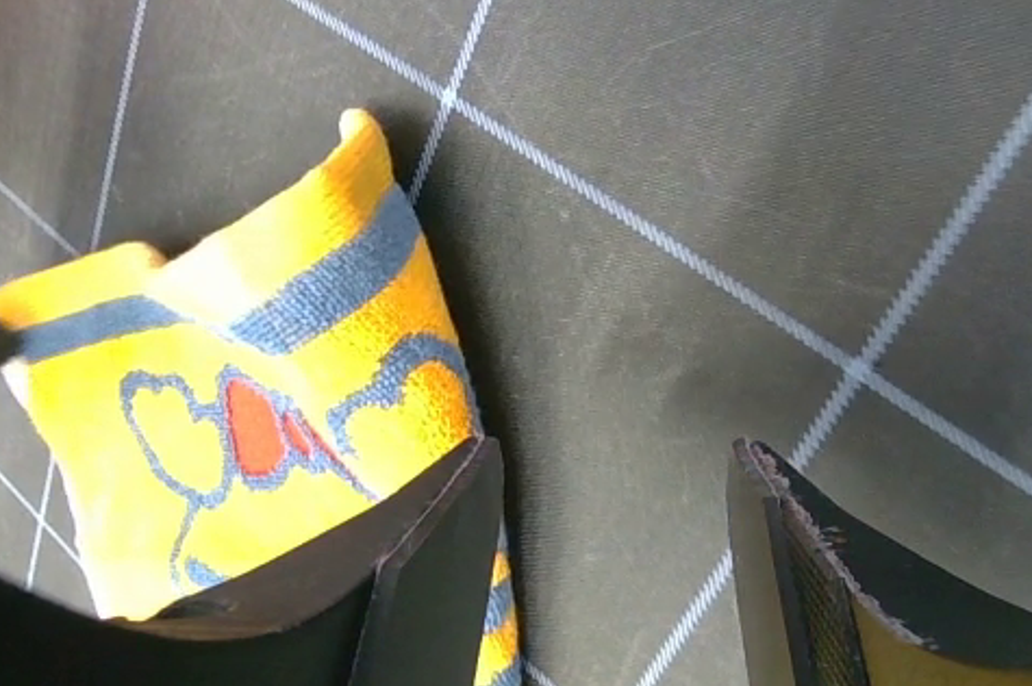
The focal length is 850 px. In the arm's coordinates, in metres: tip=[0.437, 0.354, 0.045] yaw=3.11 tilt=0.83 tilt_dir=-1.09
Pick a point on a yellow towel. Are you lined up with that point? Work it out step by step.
Yellow towel: pixel (235, 394)
Where the gripper would land, going straight down: (676, 423)
Gap right in the image ≈ -0.128 m
Gap up in the image ≈ -0.007 m, after correcting for the viewing angle (in raw pixels, the point is above the landing spot)
Image right, in the arm's axes = (cos(yaw), sin(yaw)) = (cos(3.11), sin(3.11)) = (-1.000, 0.032)
Image up, in the arm's axes = (-sin(yaw), cos(yaw)) = (-0.032, -1.000)
Move = gap right × image right + gap up × image up = -0.128 × (-1.000, 0.032) + (-0.007) × (-0.032, -1.000) = (0.128, 0.003) m
Goal = tip + move = (0.437, 0.354) + (0.128, 0.003) = (0.565, 0.357) m
Distance to move = √(0.128² + 0.003²) = 0.128 m
Lined up (within 0.02 m)? 0.128 ≥ 0.02, so no
